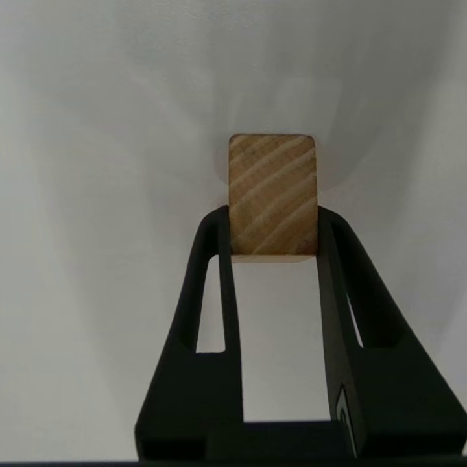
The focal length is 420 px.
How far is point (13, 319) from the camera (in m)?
0.178
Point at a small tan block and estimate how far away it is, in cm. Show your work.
Position in the image: (272, 192)
Edge pixels: (273, 134), (273, 256)
Size in the image = 256 - 134 = 122 px
Real size ~ 3.4 cm
Depth = focal length * real size / size in the image = 420 * 3.4 / 122 = 11.7 cm
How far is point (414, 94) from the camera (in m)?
0.112
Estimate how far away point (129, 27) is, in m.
0.105
